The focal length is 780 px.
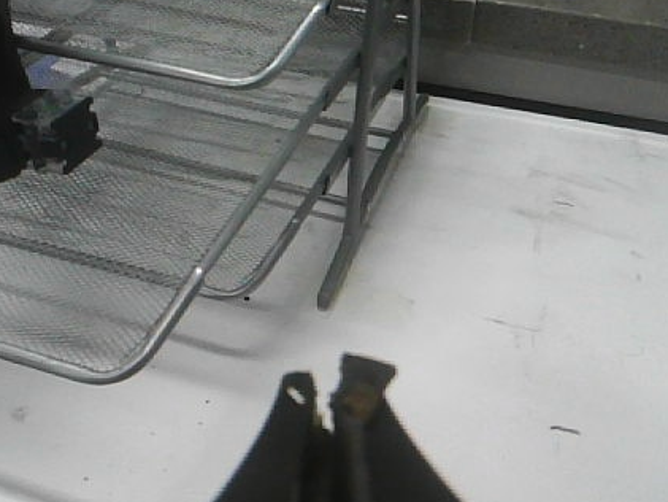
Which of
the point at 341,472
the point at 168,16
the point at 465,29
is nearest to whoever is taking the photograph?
the point at 341,472

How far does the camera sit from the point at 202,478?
39.0cm

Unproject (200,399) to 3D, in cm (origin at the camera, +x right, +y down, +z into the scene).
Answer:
(-7.2, 8.0, 42.7)

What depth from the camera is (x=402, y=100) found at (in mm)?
656

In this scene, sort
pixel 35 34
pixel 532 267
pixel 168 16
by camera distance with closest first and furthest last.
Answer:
1. pixel 35 34
2. pixel 168 16
3. pixel 532 267

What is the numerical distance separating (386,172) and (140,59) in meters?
0.257

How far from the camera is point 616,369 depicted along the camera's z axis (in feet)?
1.506

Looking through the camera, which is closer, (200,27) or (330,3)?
(330,3)

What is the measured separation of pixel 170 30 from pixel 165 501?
9.65 inches

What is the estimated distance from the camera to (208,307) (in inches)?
19.00

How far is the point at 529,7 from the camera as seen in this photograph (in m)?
0.630

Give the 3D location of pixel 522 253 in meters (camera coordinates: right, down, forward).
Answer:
(0.129, 0.001, 0.539)

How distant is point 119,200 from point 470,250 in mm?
249

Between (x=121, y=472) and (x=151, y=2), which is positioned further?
(x=151, y=2)

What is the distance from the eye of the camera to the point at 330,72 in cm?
46.3

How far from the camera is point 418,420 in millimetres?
424

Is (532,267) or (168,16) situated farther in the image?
(532,267)

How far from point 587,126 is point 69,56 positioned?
454 mm

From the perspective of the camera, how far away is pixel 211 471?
39.3 centimetres

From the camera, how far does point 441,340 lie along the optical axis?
0.470 meters

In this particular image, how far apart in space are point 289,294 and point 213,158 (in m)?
0.159

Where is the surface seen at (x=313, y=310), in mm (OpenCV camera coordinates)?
(-13, 37, 485)
